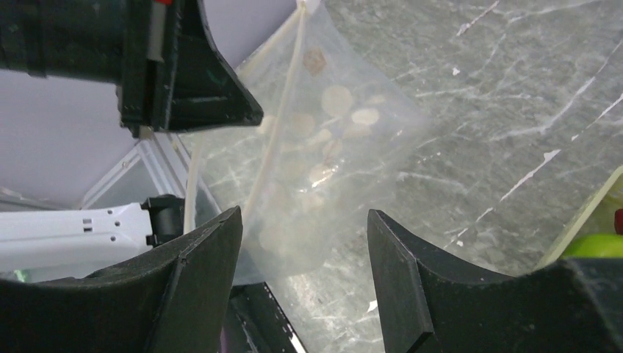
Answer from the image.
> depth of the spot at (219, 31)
0.60 m.
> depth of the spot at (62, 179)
0.63 m.
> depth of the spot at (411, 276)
0.08 m.
